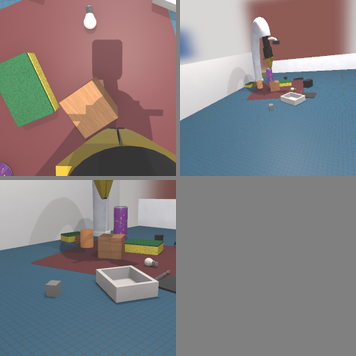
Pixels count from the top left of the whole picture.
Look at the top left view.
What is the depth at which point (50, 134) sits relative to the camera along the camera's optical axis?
14.03 inches

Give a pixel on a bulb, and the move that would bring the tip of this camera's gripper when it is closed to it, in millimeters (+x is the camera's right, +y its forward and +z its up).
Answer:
(90, 18), offset (-22, 133, 153)

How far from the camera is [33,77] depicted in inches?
12.10

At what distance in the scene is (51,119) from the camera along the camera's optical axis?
0.351 m

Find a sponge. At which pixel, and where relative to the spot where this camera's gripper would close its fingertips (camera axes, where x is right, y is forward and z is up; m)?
(24, 88), offset (-0.133, 0.155, 0.038)

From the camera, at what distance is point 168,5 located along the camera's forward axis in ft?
0.899

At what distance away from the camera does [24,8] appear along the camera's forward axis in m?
0.325

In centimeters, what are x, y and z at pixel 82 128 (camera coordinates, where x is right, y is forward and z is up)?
(-0.8, 27.6, -6.2)

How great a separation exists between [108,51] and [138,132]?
0.161 metres

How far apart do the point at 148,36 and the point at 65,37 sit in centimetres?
14.7

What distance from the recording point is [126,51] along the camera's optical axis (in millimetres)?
310

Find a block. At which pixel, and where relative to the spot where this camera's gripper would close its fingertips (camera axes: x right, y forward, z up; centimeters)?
(90, 107), offset (-2.2, 11.2, 0.9)

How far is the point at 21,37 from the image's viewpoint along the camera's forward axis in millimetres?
334

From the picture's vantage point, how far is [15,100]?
31.9cm

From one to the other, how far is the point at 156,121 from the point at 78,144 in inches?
6.22

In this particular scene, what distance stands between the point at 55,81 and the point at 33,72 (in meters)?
0.046

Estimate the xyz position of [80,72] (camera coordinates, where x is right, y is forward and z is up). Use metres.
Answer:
(-0.013, 0.328, 0.028)
